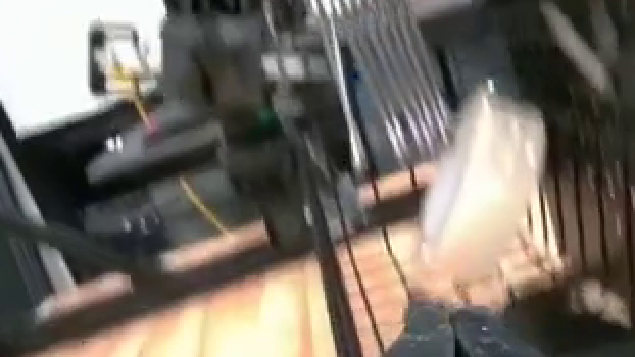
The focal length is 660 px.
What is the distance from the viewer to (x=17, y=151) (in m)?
3.101

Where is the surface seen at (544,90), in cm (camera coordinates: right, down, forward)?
(13.4, -5.2, 38.0)

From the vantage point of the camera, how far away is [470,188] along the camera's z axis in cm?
40.8

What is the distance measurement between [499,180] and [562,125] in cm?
5.0

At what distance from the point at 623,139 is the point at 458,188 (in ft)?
0.384

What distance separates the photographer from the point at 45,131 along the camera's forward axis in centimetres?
308.9

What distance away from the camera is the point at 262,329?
60.5 centimetres

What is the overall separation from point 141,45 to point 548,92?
0.304 m

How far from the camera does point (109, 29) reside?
518 millimetres

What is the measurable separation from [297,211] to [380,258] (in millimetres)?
112

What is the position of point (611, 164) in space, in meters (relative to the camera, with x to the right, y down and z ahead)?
(0.157, -0.008, 0.339)

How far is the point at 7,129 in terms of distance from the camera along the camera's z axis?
117.97 inches

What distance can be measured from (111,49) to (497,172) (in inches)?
11.89

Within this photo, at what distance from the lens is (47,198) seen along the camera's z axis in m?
3.240

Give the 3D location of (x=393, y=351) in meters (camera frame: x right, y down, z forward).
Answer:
(0.010, 0.022, 0.082)

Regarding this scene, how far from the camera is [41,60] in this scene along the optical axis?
9.546ft

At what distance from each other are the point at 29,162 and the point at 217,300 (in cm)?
273.3

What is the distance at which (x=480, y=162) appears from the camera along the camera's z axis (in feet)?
1.332
